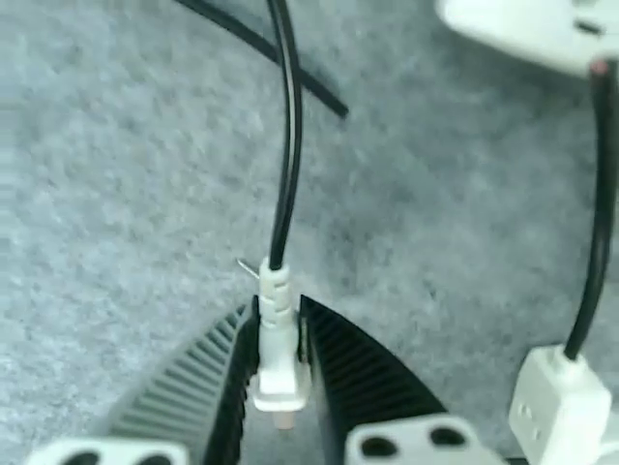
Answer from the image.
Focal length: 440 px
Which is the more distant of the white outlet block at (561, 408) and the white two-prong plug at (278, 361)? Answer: the white outlet block
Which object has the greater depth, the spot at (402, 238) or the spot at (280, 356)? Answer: the spot at (402, 238)
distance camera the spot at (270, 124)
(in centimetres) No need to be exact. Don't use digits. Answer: thirteen centimetres
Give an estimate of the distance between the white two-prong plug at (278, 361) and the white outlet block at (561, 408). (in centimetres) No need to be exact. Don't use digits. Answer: eleven centimetres
